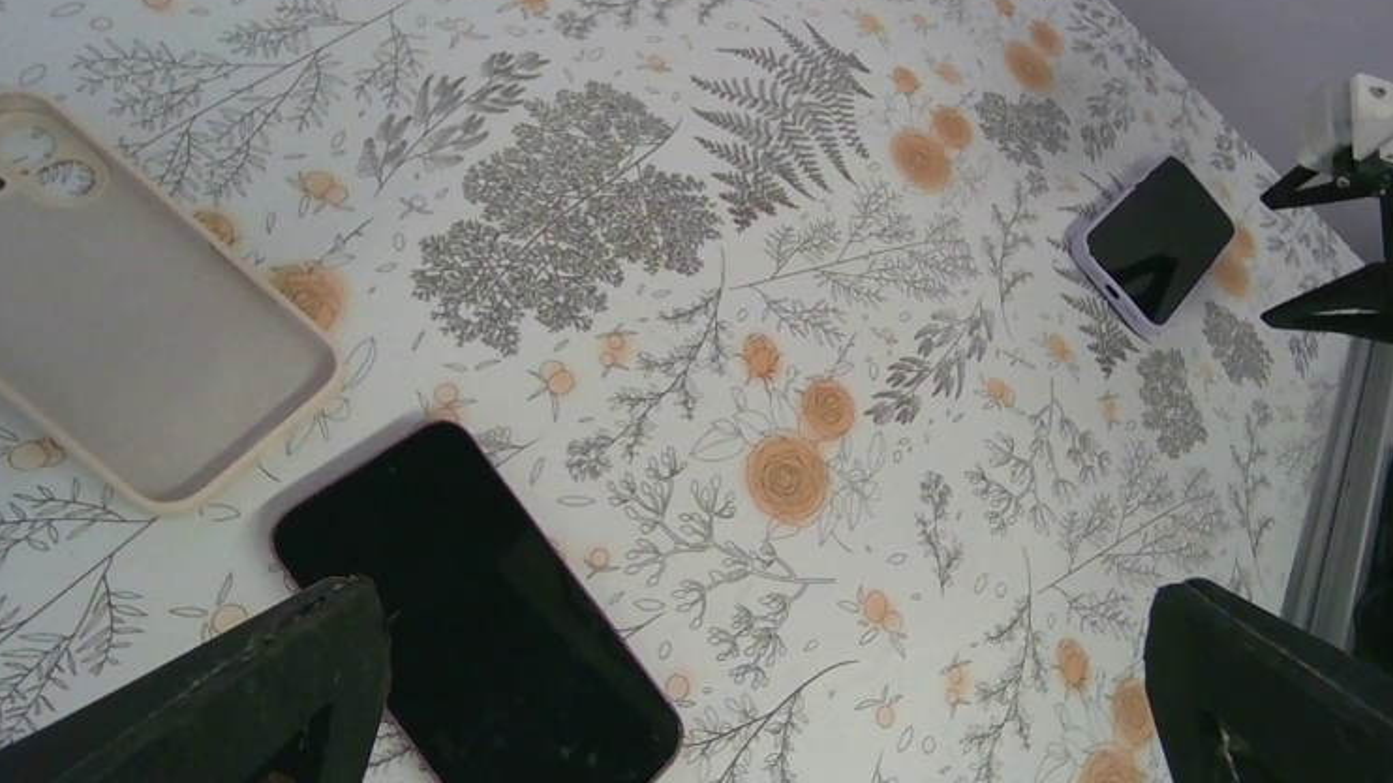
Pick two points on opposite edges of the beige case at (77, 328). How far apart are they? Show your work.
Physical size ~ 7.8 cm
Opposite edges: (17, 403), (175, 207)
Size in pixels = sqrt((175 - 17)**2 + (403 - 207)**2) = 252 px
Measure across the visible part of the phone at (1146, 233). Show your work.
Physical size ~ 7.1 cm
Opposite edges: (1119, 200), (1192, 288)
Size in pixels = sqrt((1192 - 1119)**2 + (288 - 200)**2) = 114 px
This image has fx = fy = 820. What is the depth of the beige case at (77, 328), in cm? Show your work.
Distance = focal length * physical size / size in pixels = 820 * 7.8 / 252 = 25.4 cm
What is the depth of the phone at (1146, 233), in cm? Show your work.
Distance = focal length * physical size / size in pixels = 820 * 7.1 / 114 = 51.1 cm
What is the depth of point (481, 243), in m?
0.334
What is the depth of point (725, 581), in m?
0.321
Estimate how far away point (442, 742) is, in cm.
25.5
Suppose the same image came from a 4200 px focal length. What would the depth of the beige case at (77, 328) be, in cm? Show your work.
Distance = focal length * physical size / size in pixels = 4200 * 7.8 / 252 = 130.0 cm
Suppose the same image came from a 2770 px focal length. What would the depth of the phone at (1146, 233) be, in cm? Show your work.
Distance = focal length * physical size / size in pixels = 2770 * 7.1 / 114 = 172.5 cm
